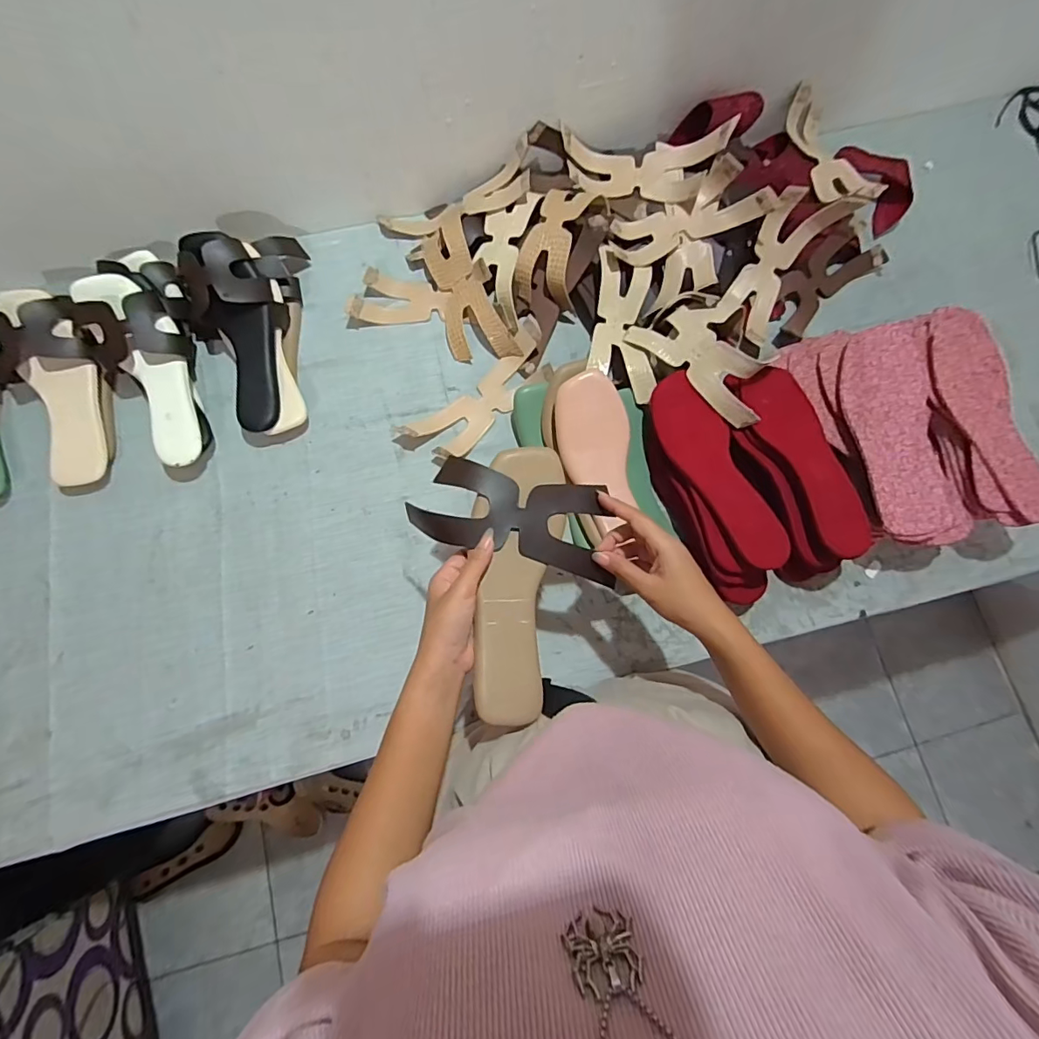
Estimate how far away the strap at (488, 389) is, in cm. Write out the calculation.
Endpoints: (403, 444), (538, 324)
True size ≈ 22.9 cm
Size in the image = √((538 - 403)² + (444 - 324)²) = 181 px
Focal length ≈ 510 px
Distance = focal length × true size / size in the image = 510 × 22.9 / 181 = 64.5 cm
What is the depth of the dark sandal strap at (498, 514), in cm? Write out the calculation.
Endpoints: (408, 521), (613, 576)
True size ≈ 19.0 cm
Size in the image = √((613 - 408)² + (576 - 521)²) = 212 px
Distance = focal length × true size / size in the image = 510 × 19.0 / 212 = 45.7 cm
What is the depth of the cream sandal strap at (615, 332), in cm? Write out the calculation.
Endpoints: (603, 244), (643, 402)
True size ≈ 20.2 cm
Size in the image = √((643 - 603)² + (402 - 244)²) = 163 px
Distance = focal length × true size / size in the image = 510 × 20.2 / 163 = 63.2 cm
